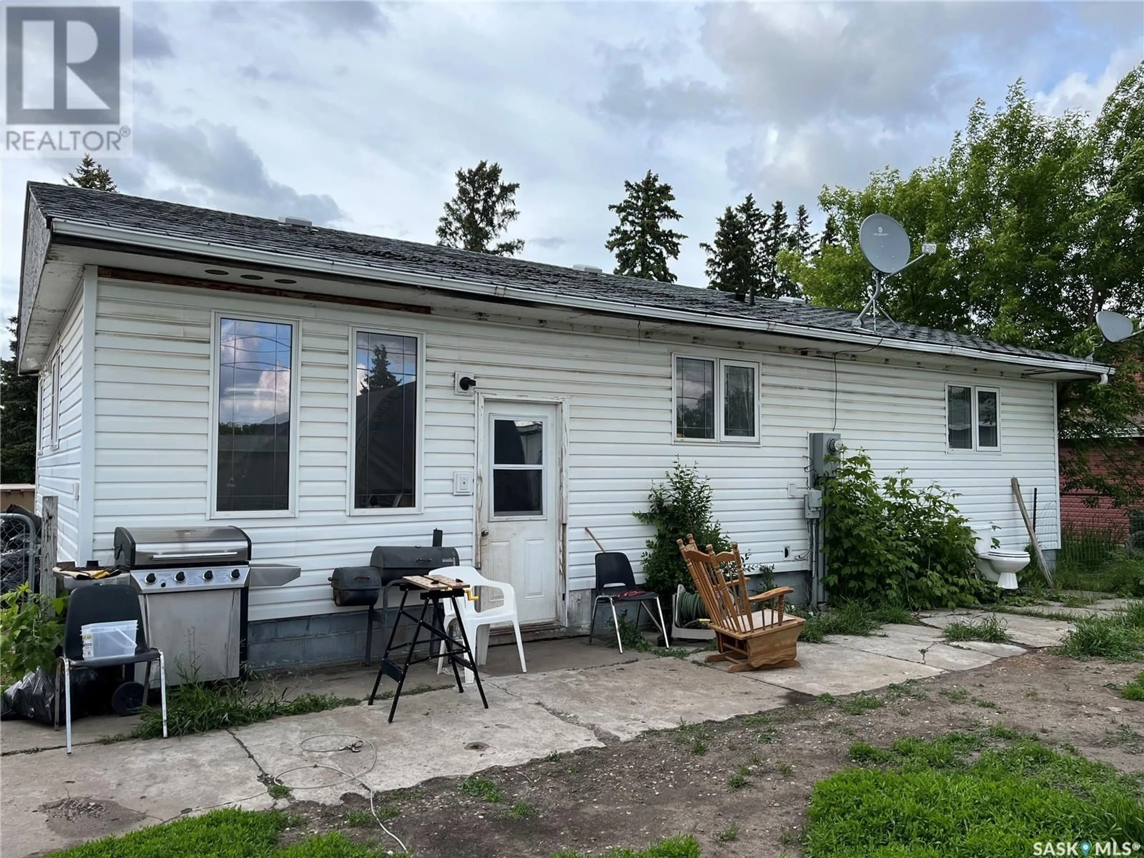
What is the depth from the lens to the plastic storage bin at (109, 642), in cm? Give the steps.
Opposite edges: (82, 642), (136, 637)
True size across the view ≈ 31.4 cm
Size in the image = √((136 − 82)² + (642 − 637)²) = 54 px
Focal length ≈ 770 px
Depth = focal length × true size ÷ size in the image = 770 × 31.4 ÷ 54 = 447.7 cm
